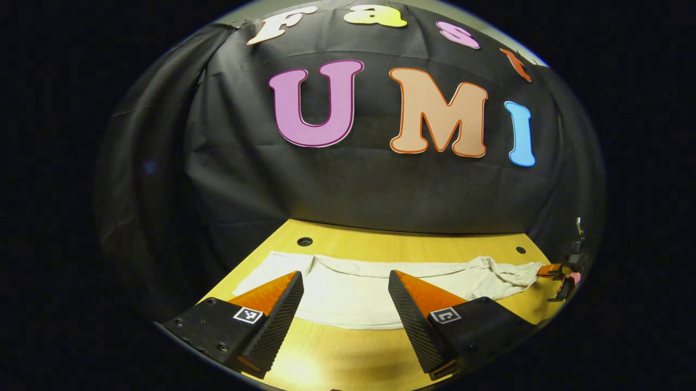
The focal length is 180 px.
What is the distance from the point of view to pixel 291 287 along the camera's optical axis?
4.29 inches

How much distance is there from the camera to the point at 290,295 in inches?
4.03

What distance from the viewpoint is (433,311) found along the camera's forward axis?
0.236 feet

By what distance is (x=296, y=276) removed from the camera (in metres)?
0.126

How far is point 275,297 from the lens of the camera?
0.091 m

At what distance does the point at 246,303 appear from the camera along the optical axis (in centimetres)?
7.7

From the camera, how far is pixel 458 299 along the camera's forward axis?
0.078m

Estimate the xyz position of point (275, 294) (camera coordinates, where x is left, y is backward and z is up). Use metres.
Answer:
(0.049, -0.095, -0.075)

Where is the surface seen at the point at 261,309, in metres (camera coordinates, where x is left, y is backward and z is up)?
(0.051, -0.075, -0.075)

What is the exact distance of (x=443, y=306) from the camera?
75 millimetres

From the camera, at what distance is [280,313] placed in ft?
0.262
